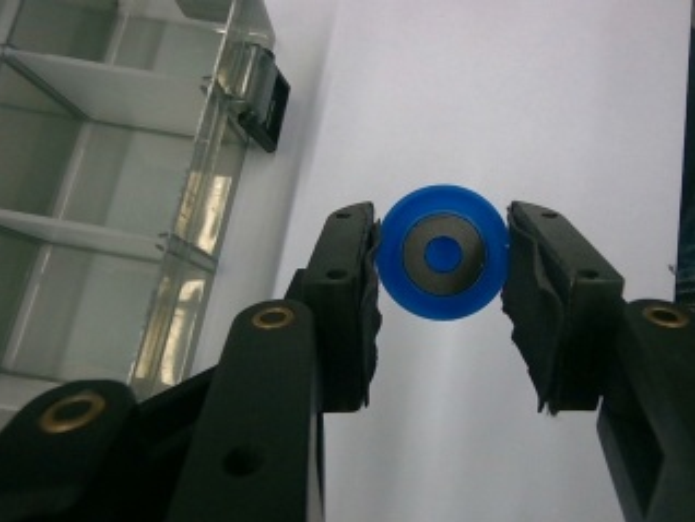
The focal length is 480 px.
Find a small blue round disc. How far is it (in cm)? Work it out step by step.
Location: (440, 261)
Opposite edges: (438, 317), (446, 186)
Size in the image = sqrt((446 - 438)^2 + (317 - 186)^2) = 131 px
True size ≈ 2.6 cm
Distance from the camera = focal length * true size / size in the image = 480 * 2.6 / 131 = 9.5 cm
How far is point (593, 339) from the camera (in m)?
0.075
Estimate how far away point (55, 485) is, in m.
0.046
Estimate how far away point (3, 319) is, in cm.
16.0
